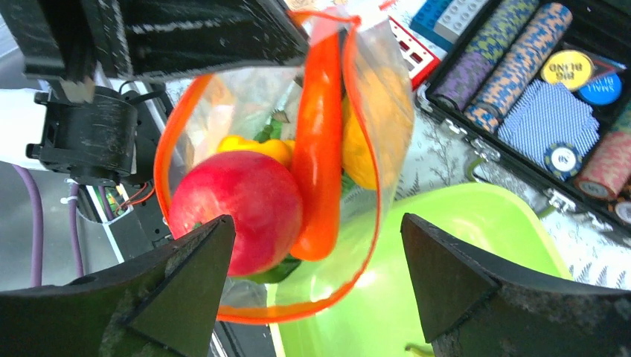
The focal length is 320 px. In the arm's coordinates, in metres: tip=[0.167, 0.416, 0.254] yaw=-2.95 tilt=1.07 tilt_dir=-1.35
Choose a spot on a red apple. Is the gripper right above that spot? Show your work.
Red apple: pixel (239, 185)
Going straight down, the gripper lands at: (324, 229)
Gap right in the picture ≈ -0.040 m
Gap up in the picture ≈ 0.020 m
Picture right, in the arm's axes = (cos(yaw), sin(yaw)) = (cos(-2.95), sin(-2.95)) = (-0.982, -0.190)
Picture up, in the arm's axes = (-sin(yaw), cos(yaw)) = (0.190, -0.982)
Move = gap right × picture right + gap up × picture up = -0.040 × (-0.982, -0.190) + 0.020 × (0.190, -0.982) = (0.043, -0.012) m
Target = tip + move = (0.167, 0.416) + (0.043, -0.012) = (0.210, 0.404) m
Length of the move = √(0.043² + (-0.012)²) = 0.045 m
Lined up (within 0.02 m)? 0.045 ≥ 0.02, so no
